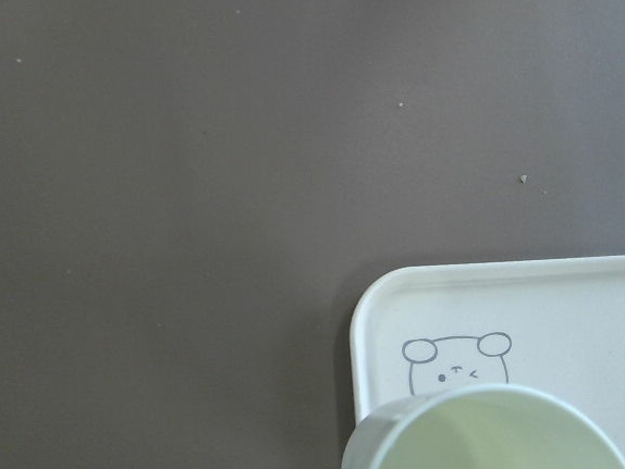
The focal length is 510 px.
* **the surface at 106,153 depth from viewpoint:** 25.5 cm
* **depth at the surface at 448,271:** 26.7 cm
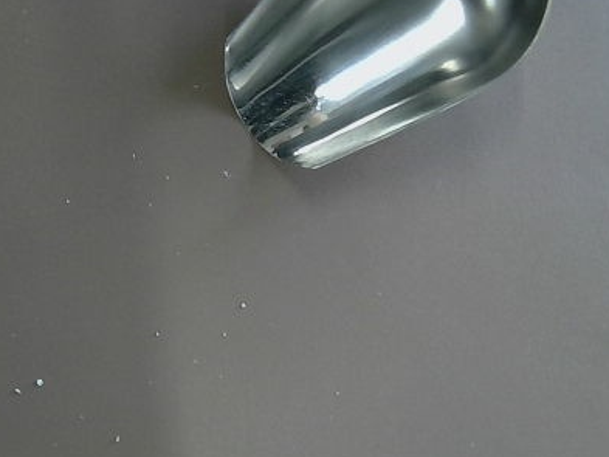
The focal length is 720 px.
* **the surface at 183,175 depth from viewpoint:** 33.7 cm
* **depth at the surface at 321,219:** 34.2 cm
